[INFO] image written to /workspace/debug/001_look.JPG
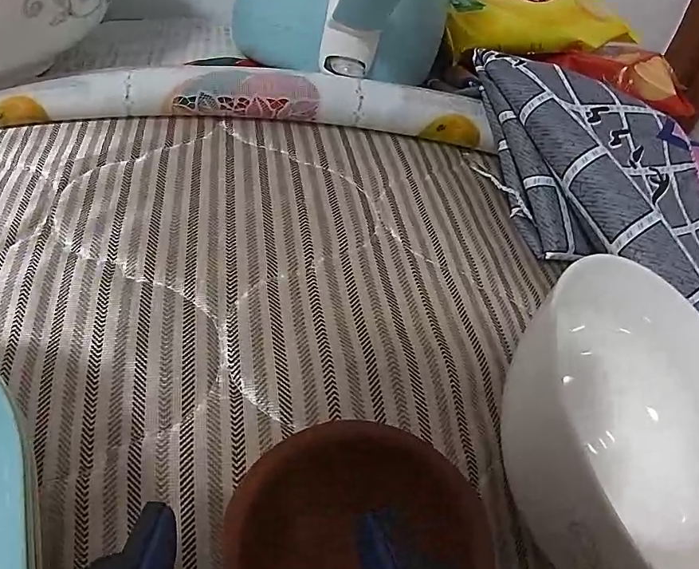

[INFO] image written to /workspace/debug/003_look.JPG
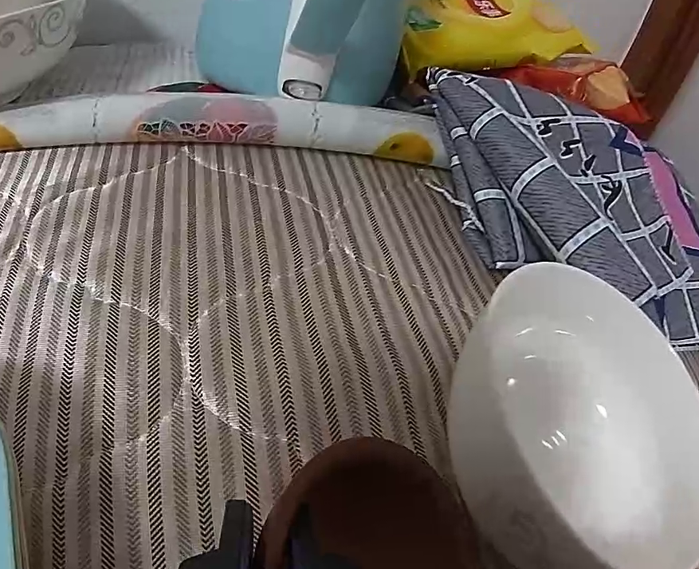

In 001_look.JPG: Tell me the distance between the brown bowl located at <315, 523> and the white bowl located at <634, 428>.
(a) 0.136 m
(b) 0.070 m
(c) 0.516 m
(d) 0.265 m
a

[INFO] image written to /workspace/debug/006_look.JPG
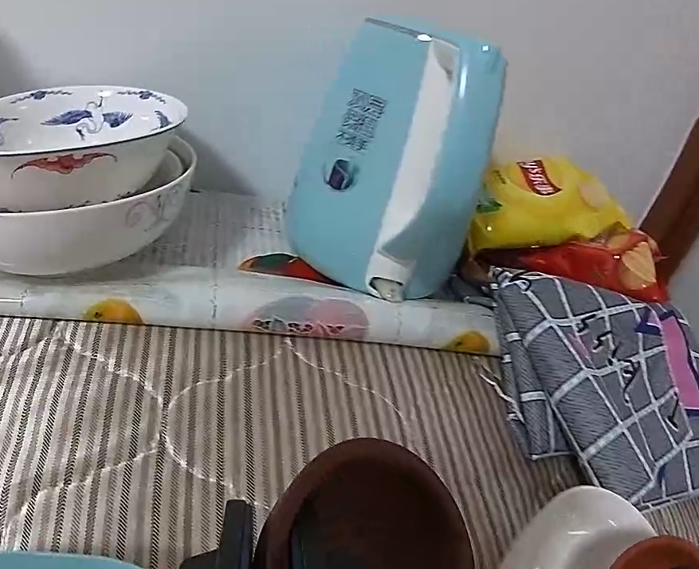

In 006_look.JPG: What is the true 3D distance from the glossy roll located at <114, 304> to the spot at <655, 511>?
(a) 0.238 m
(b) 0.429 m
b

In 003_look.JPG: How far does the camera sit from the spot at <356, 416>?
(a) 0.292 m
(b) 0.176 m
b

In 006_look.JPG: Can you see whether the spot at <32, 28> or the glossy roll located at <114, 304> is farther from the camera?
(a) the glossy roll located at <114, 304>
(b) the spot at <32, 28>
b

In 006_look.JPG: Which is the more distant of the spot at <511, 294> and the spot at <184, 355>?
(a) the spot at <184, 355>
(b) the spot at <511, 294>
b

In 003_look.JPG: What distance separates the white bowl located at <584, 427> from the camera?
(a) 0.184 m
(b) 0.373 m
a

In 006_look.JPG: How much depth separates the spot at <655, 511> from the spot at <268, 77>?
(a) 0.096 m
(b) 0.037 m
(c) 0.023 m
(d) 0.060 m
a

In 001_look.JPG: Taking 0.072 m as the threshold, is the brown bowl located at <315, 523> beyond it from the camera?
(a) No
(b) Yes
b

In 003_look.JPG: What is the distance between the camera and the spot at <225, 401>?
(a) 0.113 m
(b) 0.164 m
b

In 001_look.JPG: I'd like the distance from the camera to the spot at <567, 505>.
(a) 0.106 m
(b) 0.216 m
a

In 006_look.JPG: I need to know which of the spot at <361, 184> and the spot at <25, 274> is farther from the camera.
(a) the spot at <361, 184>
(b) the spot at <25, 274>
a

